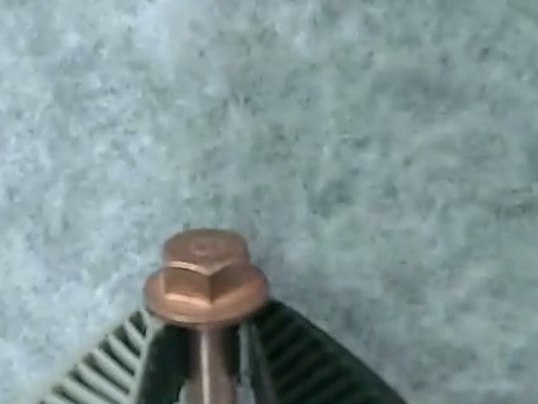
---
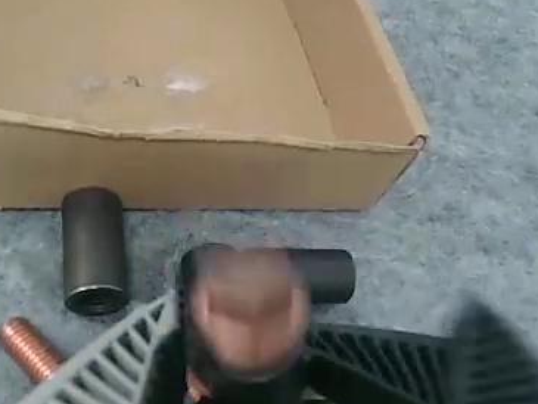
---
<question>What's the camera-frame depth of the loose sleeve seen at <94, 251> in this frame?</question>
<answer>20 cm</answer>
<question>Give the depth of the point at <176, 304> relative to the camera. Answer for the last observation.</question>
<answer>13 cm</answer>
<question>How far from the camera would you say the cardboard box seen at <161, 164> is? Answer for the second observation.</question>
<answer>22 cm</answer>
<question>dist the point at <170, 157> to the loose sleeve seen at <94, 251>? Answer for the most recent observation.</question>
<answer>4 cm</answer>
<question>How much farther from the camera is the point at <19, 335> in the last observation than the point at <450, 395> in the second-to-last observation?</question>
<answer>5 cm</answer>
